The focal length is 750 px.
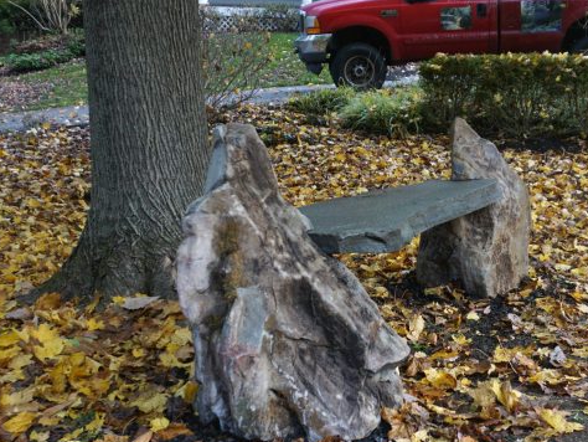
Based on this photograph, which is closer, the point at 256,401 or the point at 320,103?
the point at 256,401

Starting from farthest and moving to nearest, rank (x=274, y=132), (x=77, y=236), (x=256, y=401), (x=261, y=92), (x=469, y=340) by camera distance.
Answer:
(x=261, y=92)
(x=274, y=132)
(x=77, y=236)
(x=469, y=340)
(x=256, y=401)

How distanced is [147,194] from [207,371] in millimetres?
1707

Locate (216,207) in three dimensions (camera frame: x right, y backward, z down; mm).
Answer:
(-282, -2757, -47)

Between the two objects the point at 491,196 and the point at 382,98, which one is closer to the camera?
the point at 491,196

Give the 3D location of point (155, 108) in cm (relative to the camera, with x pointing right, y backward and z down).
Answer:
(-76, -420, -62)

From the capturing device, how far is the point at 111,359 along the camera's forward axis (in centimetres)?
344

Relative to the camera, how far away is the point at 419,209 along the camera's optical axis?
3.67 meters

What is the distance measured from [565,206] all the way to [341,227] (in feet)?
13.2

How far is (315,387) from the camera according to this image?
286 centimetres

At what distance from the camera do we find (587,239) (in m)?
5.77

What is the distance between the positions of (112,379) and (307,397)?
0.97 m

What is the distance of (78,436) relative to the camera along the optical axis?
289cm

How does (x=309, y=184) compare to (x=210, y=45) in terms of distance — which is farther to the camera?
(x=210, y=45)

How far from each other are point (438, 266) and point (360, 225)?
4.71ft

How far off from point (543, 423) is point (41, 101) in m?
11.7

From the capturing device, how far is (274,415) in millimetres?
2808

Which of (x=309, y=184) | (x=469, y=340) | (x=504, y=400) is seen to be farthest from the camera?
(x=309, y=184)

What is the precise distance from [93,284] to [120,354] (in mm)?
785

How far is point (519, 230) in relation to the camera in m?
4.63

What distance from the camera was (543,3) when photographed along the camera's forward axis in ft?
37.2

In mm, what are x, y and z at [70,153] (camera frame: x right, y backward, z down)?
(-2525, -8612, -762)

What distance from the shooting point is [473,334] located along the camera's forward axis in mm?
4025
